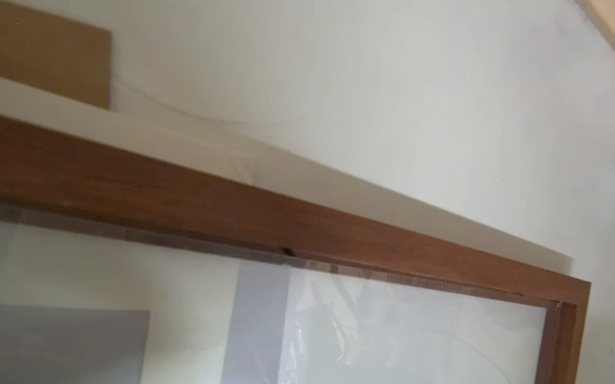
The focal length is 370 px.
distance from camera to pixel (258, 199)?
=> About 111 mm.
Is pixel (164, 148) located more distant from the camera compared to pixel (575, 83)? Yes or no?
=> No.
Range to pixel (132, 45)?
=> About 111 mm.
